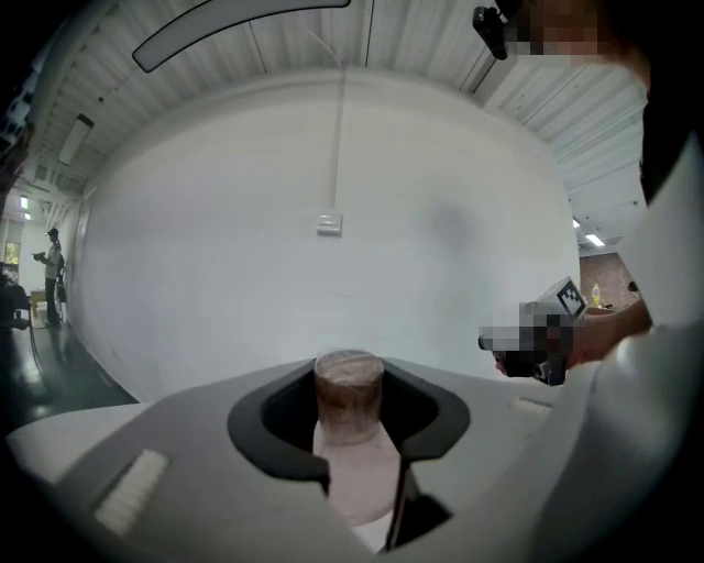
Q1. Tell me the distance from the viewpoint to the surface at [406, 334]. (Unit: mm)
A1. 591 millimetres.

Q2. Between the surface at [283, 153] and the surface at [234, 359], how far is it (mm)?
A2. 893 millimetres.

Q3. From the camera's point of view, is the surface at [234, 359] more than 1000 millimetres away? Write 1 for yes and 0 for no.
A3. 0

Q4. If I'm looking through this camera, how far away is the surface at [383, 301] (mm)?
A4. 591 millimetres.

